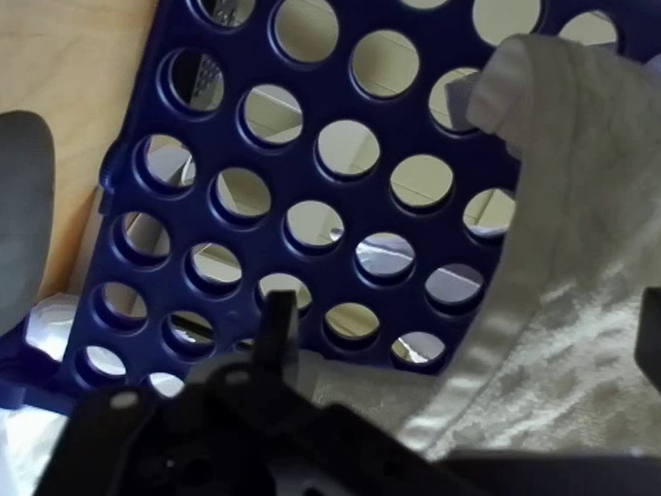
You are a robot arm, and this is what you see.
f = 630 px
**Question:** What's the difference between how far pixel (82,355) is and how far the white cloth at (600,245) is from the camera? Reply in plain English.
**Answer:** Roughly 0.121 m farther from the camera.

**Question:** the depth at the blue rack at (328,87)? Reply in plain English.
**Answer:** About 0.229 m.

**Question:** Which is the more faraway one, pixel (113,471) or pixel (287,20)? Reply in plain English.
**Answer:** Pixel (287,20) is the more distant one.

**Question:** between pixel (324,291) and pixel (499,266) which is further from camera
Reply in plain English.
**Answer:** Pixel (324,291) is the more distant one.

**Question:** Pixel (168,119) is it farther from camera than pixel (433,472)? Answer yes or no.
**Answer:** yes

